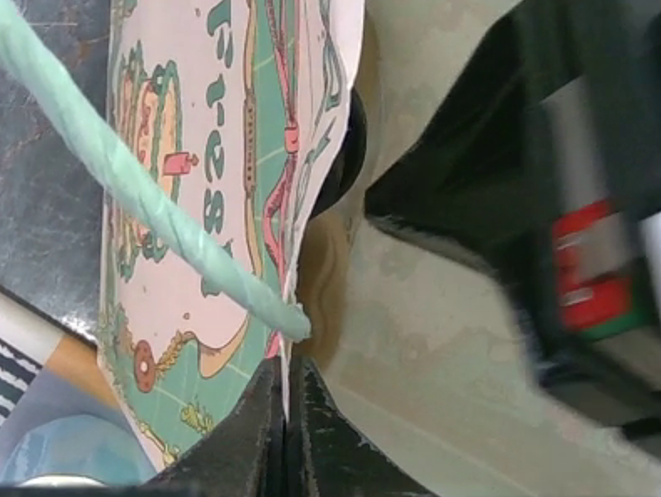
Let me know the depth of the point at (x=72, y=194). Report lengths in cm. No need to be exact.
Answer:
34 centimetres
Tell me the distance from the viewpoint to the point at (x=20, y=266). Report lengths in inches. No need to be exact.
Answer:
13 inches
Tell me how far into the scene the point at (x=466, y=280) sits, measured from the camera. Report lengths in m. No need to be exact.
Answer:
0.27 metres
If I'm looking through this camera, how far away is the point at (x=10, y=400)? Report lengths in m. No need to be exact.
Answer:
0.34 metres
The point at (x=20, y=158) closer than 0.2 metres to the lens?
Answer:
nope
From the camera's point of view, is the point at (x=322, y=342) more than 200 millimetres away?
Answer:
yep
